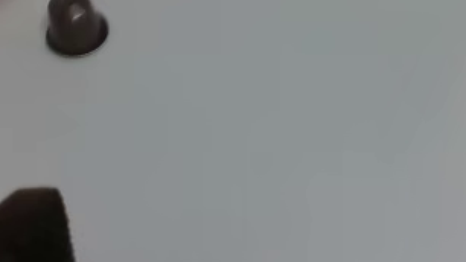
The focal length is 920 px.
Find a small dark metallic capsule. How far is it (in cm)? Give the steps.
Pixel: (75, 26)
Opposite edges: (47, 22), (105, 22)
Size in the image = 105 - 47 = 58 px
True size ≈ 2.3 cm
Depth = focal length * true size / size in the image = 920 * 2.3 / 58 = 36.5 cm
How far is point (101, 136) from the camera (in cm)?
34.0
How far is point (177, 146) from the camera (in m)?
0.337
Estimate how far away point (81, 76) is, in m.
0.358
